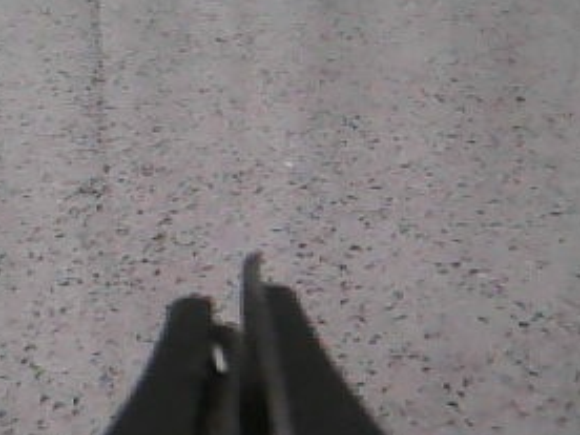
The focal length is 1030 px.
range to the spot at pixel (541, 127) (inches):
14.7
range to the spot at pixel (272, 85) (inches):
15.6
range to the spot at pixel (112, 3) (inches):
18.5
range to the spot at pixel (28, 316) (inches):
10.6
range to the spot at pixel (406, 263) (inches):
11.7
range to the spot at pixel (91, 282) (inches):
11.1
